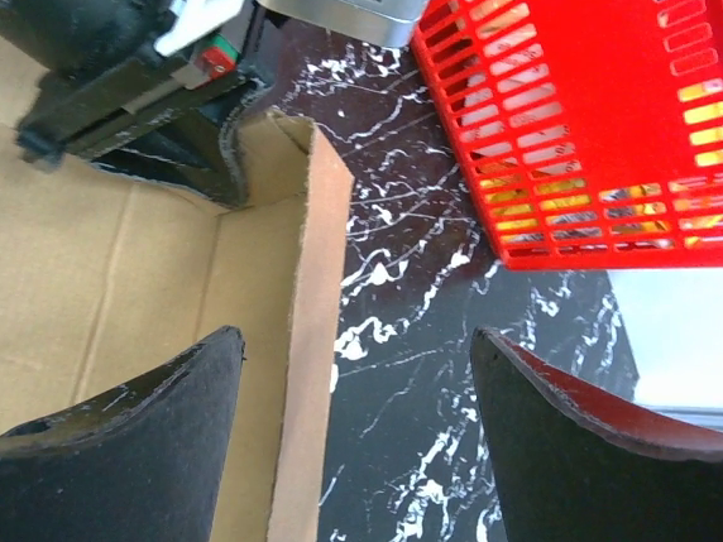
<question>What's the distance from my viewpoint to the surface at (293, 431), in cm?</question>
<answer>18.3 cm</answer>
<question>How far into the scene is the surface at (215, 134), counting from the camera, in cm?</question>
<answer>17.7 cm</answer>
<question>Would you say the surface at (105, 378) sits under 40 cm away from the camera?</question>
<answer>yes</answer>
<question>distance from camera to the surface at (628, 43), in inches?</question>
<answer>12.8 in</answer>
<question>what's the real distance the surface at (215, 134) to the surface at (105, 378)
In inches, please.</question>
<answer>5.0 in</answer>
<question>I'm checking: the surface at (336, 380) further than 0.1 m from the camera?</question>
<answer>yes</answer>
